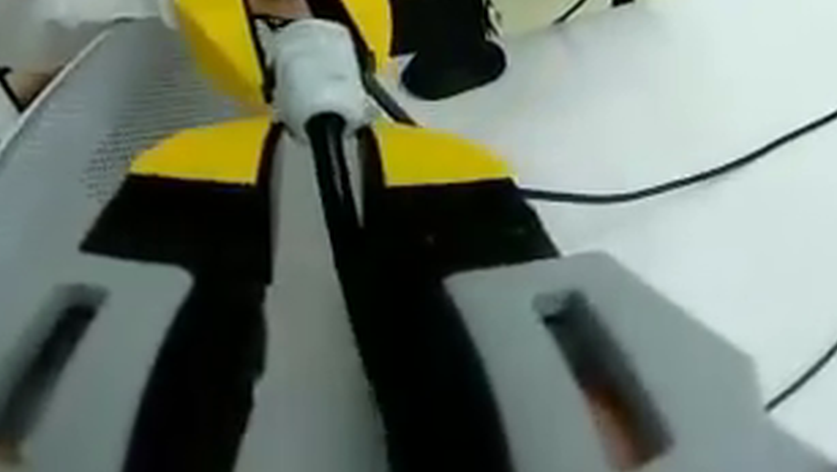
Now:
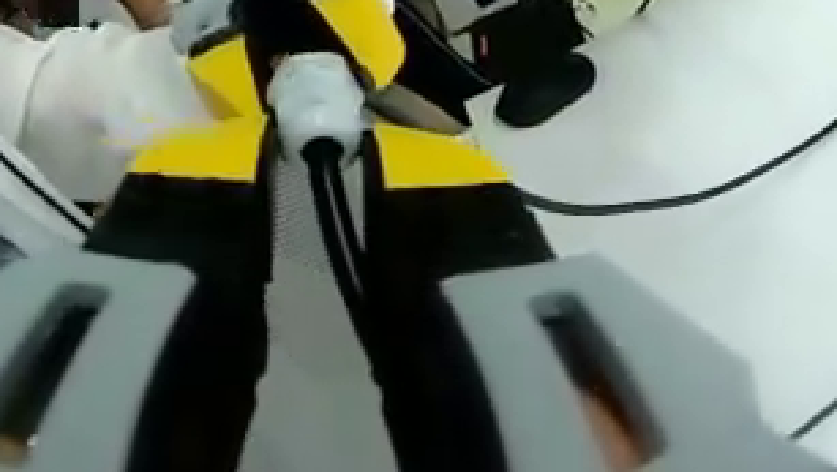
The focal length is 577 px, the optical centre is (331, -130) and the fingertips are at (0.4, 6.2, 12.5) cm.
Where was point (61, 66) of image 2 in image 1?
out of view
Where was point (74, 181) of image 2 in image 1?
out of view
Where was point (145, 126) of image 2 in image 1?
[80, 2]
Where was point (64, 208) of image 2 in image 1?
out of view
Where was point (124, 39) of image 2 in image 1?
out of view
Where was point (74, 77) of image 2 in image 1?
out of view
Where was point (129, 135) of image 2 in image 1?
[59, 5]
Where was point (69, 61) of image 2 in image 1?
out of view
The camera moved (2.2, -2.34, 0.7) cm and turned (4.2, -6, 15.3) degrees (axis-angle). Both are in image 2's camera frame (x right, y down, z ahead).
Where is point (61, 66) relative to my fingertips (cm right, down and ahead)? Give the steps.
Match in image 1: out of view, so can't triangulate
Depth by eye ≈ 31.4 cm
Right of the camera ≈ -16.7 cm
Down from the camera ≈ 12.1 cm
From the fingertips = (right, down, depth) - fingertips = (-16.7, 12.1, 31.4) - (0.4, 6.2, 12.5) = (-17.1, 5.9, 18.9) cm
Between the fingers? no
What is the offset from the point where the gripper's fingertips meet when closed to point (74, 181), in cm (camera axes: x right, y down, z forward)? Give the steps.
Match in image 1: out of view, so can't triangulate
Depth by eye ≈ 29.5 cm
Right of the camera ≈ -16.0 cm
Down from the camera ≈ 19.3 cm
From the fingertips = (right, down, depth) - fingertips = (-16.0, 19.3, 29.5) - (0.4, 6.2, 12.5) = (-16.4, 13.1, 17.0) cm
Between the fingers? no
